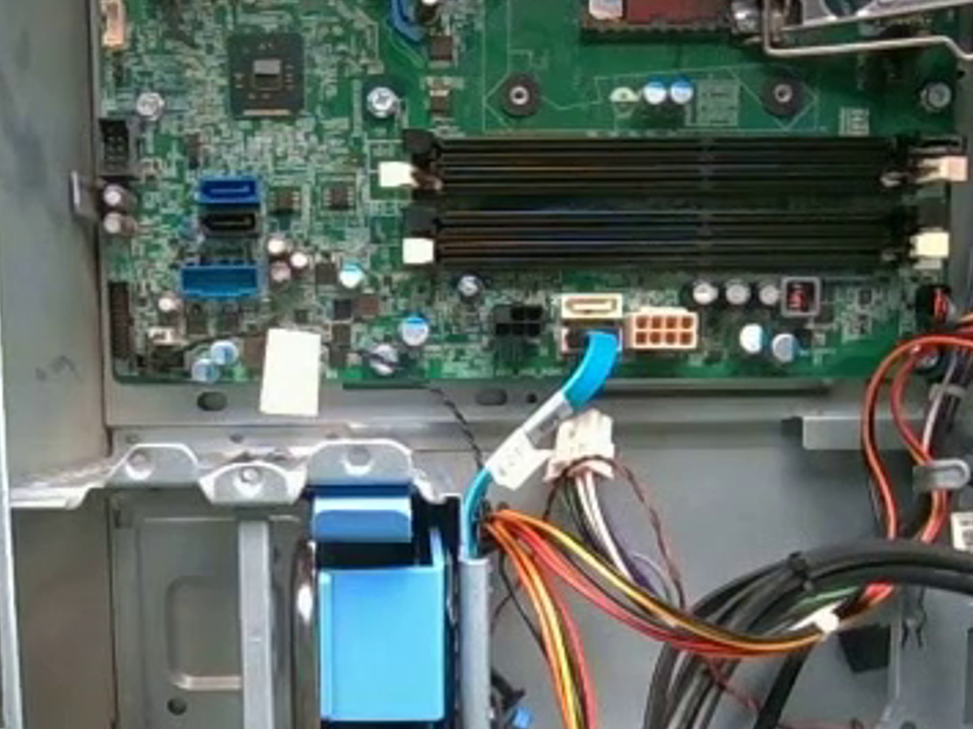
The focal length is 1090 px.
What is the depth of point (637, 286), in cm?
31.2
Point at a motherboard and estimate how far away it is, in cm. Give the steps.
Pixel: (445, 113)
Opposite edges: (102, 117), (952, 117)
Span in the image = 952 − 102 = 850 px
Physical span ≈ 24.2 cm
Distance = focal length × physical span ÷ span in the image = 1090 × 24.2 ÷ 850 = 31.0 cm
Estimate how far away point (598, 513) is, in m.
0.308
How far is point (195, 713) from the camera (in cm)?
34.4
